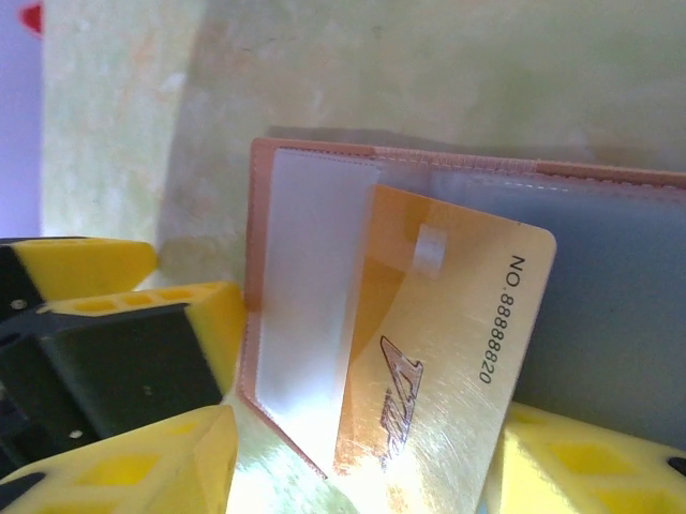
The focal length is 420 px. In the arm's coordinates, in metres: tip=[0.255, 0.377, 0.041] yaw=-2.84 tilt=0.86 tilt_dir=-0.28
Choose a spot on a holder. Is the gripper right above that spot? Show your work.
Holder: pixel (311, 321)
Where the gripper would land: (375, 411)
Offset right in the picture ≈ -0.029 m
Offset up in the picture ≈ 0.018 m
Picture right, in the arm's axes = (cos(yaw), sin(yaw)) = (cos(-2.84), sin(-2.84)) = (-0.955, -0.297)
Picture up, in the arm's axes = (-sin(yaw), cos(yaw)) = (0.297, -0.955)
Move = offset right · picture right + offset up · picture up = -0.029 · (-0.955, -0.297) + 0.018 · (0.297, -0.955) = (0.033, -0.009) m
Target = tip + move = (0.255, 0.377) + (0.033, -0.009) = (0.288, 0.368) m
Distance to move = √(0.033² + (-0.009)²) = 0.034 m
Lined up (within 0.02 m)? 0.034 ≥ 0.02, so no
